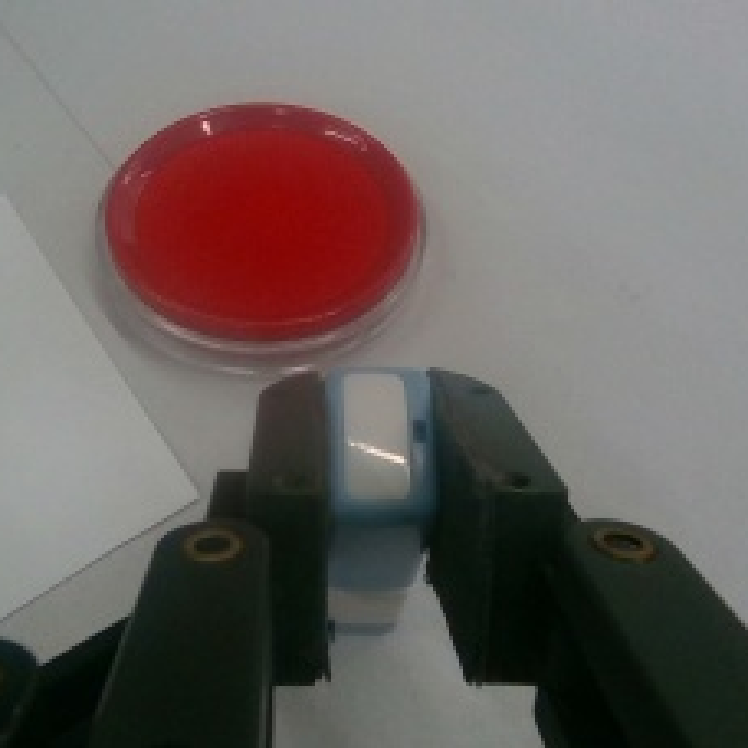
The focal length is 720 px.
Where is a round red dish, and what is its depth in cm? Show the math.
Pixel: (260, 205)
Endpoints: (103, 226), (418, 226)
Size in pixels = 418 − 103 = 315 px
True size ≈ 7.5 cm
Distance = focal length × true size / size in pixels = 720 × 7.5 / 315 = 17.1 cm
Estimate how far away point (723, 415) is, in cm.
16.4
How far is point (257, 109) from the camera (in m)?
0.191
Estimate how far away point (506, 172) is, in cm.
20.3
